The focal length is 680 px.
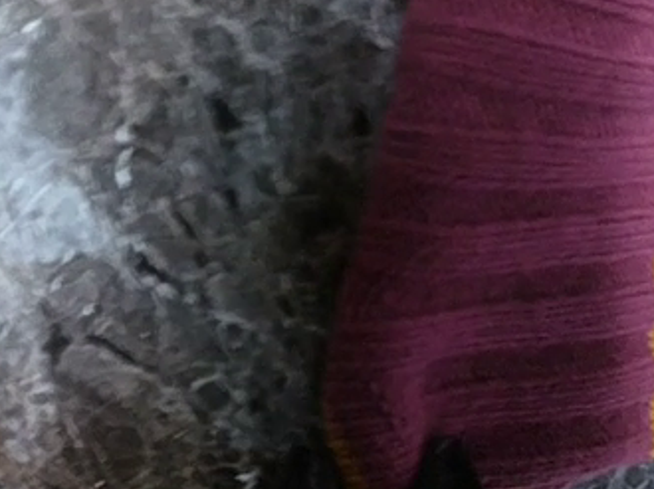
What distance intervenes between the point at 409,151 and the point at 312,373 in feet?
0.109

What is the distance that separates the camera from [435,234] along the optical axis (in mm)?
77

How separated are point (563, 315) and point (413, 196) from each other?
27 mm

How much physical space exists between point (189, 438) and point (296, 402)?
0.015 m

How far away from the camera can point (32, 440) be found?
80 mm

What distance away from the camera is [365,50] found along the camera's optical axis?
83mm

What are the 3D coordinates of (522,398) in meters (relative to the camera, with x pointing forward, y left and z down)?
(0.086, -0.026, 0.021)

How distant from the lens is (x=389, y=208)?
3.05 inches

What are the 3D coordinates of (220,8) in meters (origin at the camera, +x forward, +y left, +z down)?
(0.076, 0.013, -0.028)

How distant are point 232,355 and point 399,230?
27 millimetres

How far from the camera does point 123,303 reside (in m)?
0.080

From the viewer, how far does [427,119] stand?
7.4 centimetres

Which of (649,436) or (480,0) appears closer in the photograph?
(480,0)

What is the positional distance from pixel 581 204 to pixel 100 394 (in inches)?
2.55

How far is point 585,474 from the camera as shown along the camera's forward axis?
0.089 m

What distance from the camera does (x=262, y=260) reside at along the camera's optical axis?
0.277ft

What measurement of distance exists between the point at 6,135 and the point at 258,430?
0.163 ft

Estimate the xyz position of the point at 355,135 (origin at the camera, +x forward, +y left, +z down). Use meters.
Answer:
(0.085, -0.004, -0.014)

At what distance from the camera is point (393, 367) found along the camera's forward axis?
79mm
